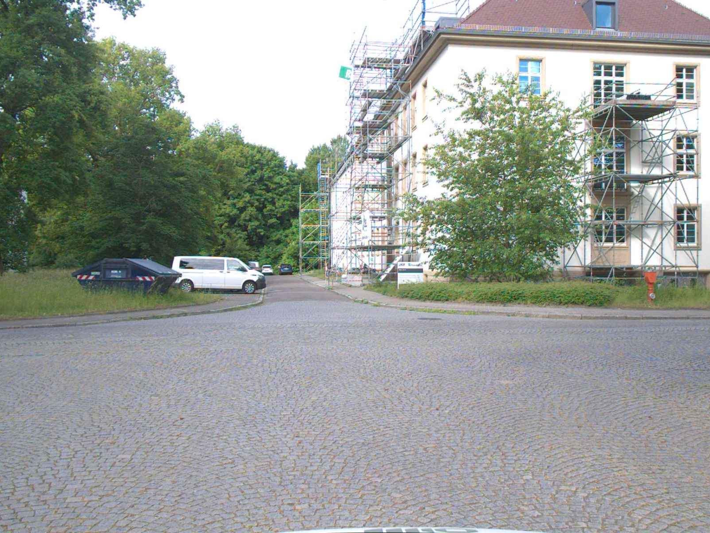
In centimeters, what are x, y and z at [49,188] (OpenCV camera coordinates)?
(-1655, -399, 3944)

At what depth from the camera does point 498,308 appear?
80.2ft

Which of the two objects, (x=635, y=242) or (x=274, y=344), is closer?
(x=274, y=344)

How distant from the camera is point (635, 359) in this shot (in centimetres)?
1144

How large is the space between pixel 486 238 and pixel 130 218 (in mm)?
32275

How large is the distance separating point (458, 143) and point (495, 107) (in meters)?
2.58

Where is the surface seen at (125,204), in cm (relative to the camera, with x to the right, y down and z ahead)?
(-1729, -447, 5470)

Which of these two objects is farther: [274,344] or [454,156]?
[454,156]

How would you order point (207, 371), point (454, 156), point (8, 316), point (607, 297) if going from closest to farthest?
1. point (207, 371)
2. point (8, 316)
3. point (607, 297)
4. point (454, 156)

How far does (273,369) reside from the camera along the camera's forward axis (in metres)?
10.7

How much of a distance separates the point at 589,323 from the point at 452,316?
4608mm

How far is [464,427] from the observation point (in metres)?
6.86

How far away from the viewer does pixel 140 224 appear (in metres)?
56.5

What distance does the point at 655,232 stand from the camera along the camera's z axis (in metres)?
36.0

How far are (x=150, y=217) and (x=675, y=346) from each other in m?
47.6

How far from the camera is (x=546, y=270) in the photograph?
29.5 meters

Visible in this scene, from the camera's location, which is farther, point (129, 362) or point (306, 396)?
point (129, 362)

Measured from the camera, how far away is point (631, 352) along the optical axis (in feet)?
40.4

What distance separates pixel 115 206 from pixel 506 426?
52.0 meters

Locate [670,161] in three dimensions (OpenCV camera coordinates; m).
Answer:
(16.18, -5.14, 36.12)

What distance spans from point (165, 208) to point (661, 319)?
4389 cm

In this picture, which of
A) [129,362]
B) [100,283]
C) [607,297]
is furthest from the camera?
[100,283]

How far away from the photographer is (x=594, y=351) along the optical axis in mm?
12573
